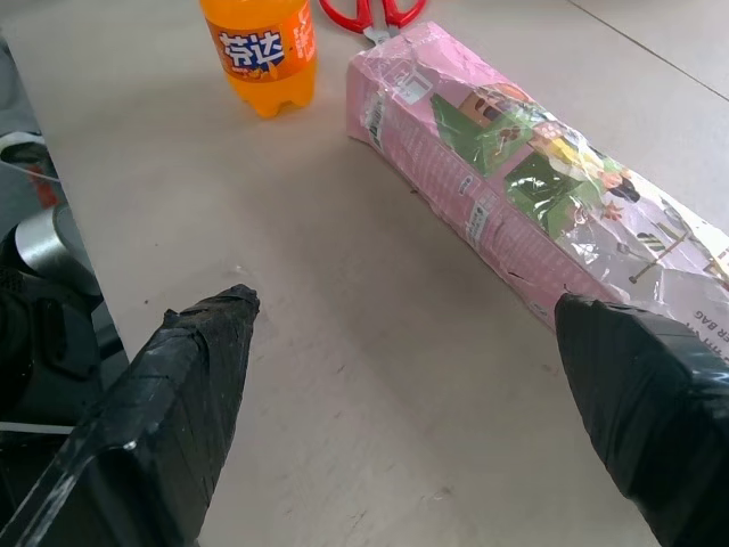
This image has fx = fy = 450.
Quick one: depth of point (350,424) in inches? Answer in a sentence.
It's about 7.8 in away.
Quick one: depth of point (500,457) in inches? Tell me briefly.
7.4 in or so.
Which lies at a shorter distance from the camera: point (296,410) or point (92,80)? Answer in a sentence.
Point (296,410) is closer.
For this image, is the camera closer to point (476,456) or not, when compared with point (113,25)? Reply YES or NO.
YES.
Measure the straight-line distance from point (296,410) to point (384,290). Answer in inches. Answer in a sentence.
My estimate is 2.9 in.
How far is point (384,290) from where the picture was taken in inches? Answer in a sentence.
Its depth is about 9.1 in.
